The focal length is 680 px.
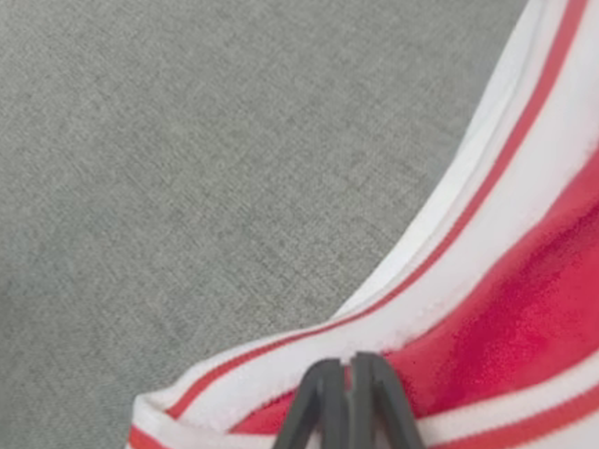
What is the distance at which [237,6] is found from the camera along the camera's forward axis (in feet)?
0.694

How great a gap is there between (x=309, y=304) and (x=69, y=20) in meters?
0.165

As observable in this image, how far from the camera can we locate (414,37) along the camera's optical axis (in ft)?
0.562

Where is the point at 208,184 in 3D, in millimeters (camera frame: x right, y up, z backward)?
(-23, 10, -175)

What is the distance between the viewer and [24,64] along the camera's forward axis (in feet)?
0.825

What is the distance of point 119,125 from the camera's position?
20.6 cm

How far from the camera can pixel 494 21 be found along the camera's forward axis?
0.163 m

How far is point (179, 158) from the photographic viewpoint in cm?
18.6

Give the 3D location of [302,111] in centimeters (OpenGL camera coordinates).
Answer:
(0.1, 2.8, -17.4)

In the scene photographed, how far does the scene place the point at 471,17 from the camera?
167 millimetres

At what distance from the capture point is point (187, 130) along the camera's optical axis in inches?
7.50

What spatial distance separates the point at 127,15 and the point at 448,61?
0.122 metres

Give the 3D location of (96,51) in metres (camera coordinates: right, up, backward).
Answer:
(-0.067, 0.057, -0.233)

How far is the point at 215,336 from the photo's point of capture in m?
0.150
